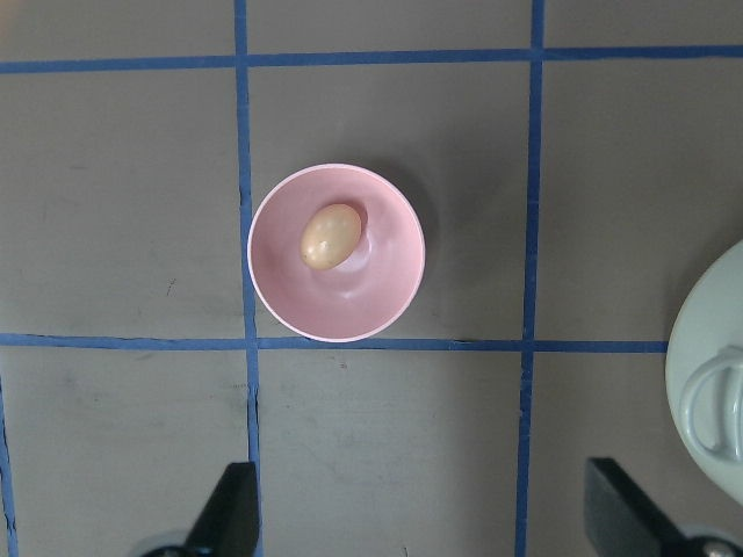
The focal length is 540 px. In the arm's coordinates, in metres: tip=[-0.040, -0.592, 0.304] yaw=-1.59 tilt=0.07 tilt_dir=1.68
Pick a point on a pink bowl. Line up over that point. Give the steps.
Pink bowl: at (372, 297)
Where the gripper would land: (413, 307)
Gap right in the picture ≈ -0.034 m
Gap up in the picture ≈ 0.010 m
Picture right, in the arm's axes = (cos(yaw), sin(yaw)) = (cos(-1.59), sin(-1.59)) = (-0.019, -1.000)
Picture up, in the arm's axes = (-sin(yaw), cos(yaw)) = (1.000, -0.019)
Move = gap right × picture right + gap up × picture up = -0.034 × (-0.019, -1.000) + 0.010 × (1.000, -0.019) = (0.011, 0.034) m
New position = tip + move = (-0.040, -0.592) + (0.011, 0.034) = (-0.029, -0.558) m
Distance to move = √(0.011² + 0.034²) = 0.036 m
Lined up already (within 0.02 m)? 0.036 ≥ 0.02, so no
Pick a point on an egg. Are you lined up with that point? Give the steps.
Egg: at (331, 236)
Where the gripper would land: (413, 307)
Gap right in the picture ≈ -0.065 m
Gap up in the picture ≈ 0.062 m
Picture right, in the arm's axes = (cos(yaw), sin(yaw)) = (cos(-1.59), sin(-1.59)) = (-0.019, -1.000)
Picture up, in the arm's axes = (-sin(yaw), cos(yaw)) = (1.000, -0.019)
Move = gap right × picture right + gap up × picture up = -0.065 × (-0.019, -1.000) + 0.062 × (1.000, -0.019) = (0.063, 0.064) m
New position = tip + move = (-0.040, -0.592) + (0.063, 0.064) = (0.023, -0.528) m
Distance to move = √(0.063² + 0.064²) = 0.090 m
Lined up (within 0.02 m)? 0.090 ≥ 0.02, so no
